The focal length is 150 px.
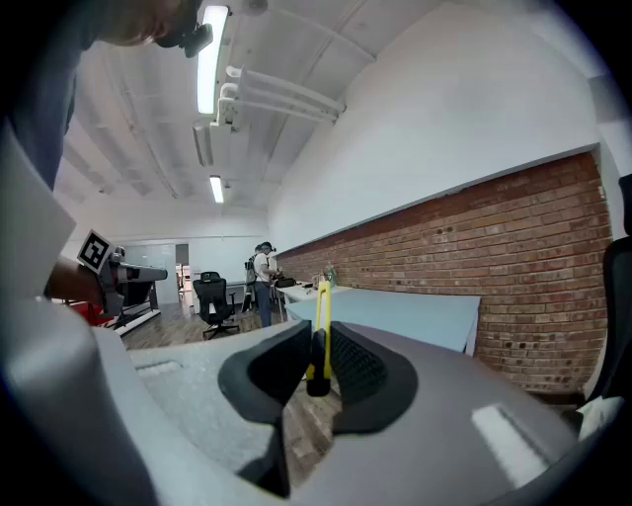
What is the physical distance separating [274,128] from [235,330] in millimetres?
3332

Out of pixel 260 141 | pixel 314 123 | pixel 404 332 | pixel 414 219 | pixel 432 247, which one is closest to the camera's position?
pixel 404 332

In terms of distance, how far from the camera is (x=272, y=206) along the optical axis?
4001 millimetres

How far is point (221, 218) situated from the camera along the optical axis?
12.656 ft

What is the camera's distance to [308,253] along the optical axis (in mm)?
2561

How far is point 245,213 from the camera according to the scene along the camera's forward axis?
418.1 cm

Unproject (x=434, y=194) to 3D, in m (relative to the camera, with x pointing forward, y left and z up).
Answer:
(0.747, -0.709, 0.347)

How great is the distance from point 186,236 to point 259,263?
304.5cm

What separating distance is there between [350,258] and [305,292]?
637 mm

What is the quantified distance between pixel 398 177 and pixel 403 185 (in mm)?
74

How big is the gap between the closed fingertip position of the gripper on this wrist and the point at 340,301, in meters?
1.144

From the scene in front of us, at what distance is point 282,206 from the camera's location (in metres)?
3.179

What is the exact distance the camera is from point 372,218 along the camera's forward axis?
48.58 inches

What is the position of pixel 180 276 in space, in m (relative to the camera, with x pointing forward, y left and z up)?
(3.454, 4.030, -0.727)

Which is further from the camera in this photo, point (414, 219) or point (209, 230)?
point (209, 230)

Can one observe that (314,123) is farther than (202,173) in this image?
No

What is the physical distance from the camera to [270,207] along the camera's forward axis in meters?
4.188

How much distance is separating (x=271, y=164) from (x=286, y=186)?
530 millimetres

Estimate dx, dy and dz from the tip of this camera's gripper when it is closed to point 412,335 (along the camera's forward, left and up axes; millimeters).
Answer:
(406, -394, -293)

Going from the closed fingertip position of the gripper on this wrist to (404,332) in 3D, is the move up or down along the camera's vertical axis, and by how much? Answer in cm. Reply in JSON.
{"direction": "down", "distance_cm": 29.4}

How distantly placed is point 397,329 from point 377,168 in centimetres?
113.8

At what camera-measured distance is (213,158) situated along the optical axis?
5.858ft

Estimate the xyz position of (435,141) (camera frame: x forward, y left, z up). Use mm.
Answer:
(657, -723, 673)

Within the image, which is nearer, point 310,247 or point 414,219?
point 414,219

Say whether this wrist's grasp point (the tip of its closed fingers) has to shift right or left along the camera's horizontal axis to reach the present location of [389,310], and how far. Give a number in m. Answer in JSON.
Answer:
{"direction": "right", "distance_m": 0.432}

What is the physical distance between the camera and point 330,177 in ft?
5.356

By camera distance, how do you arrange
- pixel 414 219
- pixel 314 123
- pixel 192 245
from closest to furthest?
pixel 414 219
pixel 314 123
pixel 192 245
